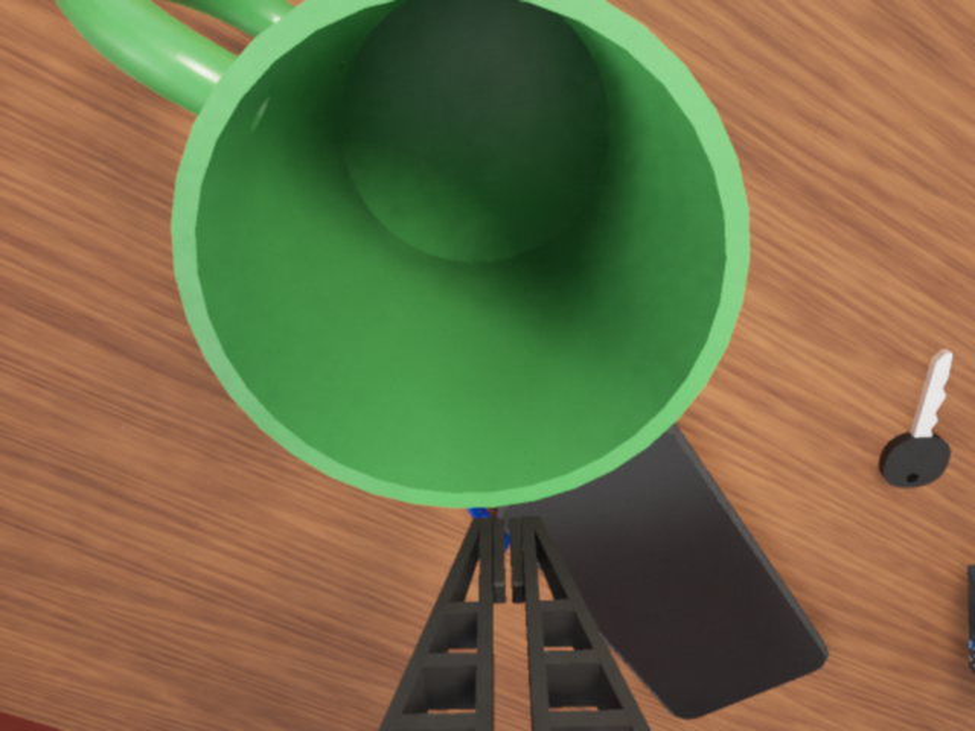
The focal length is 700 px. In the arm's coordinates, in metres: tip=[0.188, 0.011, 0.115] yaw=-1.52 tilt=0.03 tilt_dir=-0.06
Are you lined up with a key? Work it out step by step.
Key: at (920, 445)
Where the gripper would land: (500, 342)
Offset right in the picture ≈ 0.136 m
Offset up in the picture ≈ -0.042 m
Picture right, in the arm's axes = (cos(yaw), sin(yaw)) = (cos(-1.52), sin(-1.52)) = (0.051, -0.999)
Picture up, in the arm's axes = (-sin(yaw), cos(yaw)) = (0.999, 0.051)
Move = offset right · picture right + offset up · picture up = 0.136 · (0.051, -0.999) + (-0.042) · (0.999, 0.051) = (-0.035, -0.138) m
Target = tip + move = (0.188, 0.011) + (-0.035, -0.138) = (0.153, -0.127) m
Distance to move = √((-0.035)² + (-0.138)²) = 0.142 m
Lined up (within 0.02 m)? 0.142 ≥ 0.02, so no
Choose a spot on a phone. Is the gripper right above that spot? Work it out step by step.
Phone: at (678, 580)
Where the gripper would land: (500, 342)
Offset right in the picture ≈ 0.061 m
Offset up in the picture ≈ -0.096 m
Picture right, in the arm's axes = (cos(yaw), sin(yaw)) = (cos(-1.52), sin(-1.52)) = (0.051, -0.999)
Picture up, in the arm's axes = (-sin(yaw), cos(yaw)) = (0.999, 0.051)
Move = offset right · picture right + offset up · picture up = 0.061 · (0.051, -0.999) + (-0.096) · (0.999, 0.051) = (-0.093, -0.066) m
Target = tip + move = (0.188, 0.011) + (-0.093, -0.066) = (0.095, -0.055) m
Distance to move = √((-0.093)² + (-0.066)²) = 0.114 m
Lined up (within 0.02 m)? 0.114 ≥ 0.02, so no
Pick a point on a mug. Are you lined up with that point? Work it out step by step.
Mug: at (445, 232)
Where the gripper would land: (500, 342)
Offset right in the picture ≈ -0.015 m
Offset up in the picture ≈ 0.037 m
Picture right, in the arm's axes = (cos(yaw), sin(yaw)) = (cos(-1.52), sin(-1.52)) = (0.051, -0.999)
Picture up, in the arm's axes = (-sin(yaw), cos(yaw)) = (0.999, 0.051)
Move = offset right · picture right + offset up · picture up = -0.015 · (0.051, -0.999) + 0.037 · (0.999, 0.051) = (0.036, 0.017) m
Target = tip + move = (0.188, 0.011) + (0.036, 0.017) = (0.224, 0.028) m
Distance to move = √(0.036² + 0.017²) = 0.040 m
Lined up (within 0.02 m)? 0.040 ≥ 0.02, so no
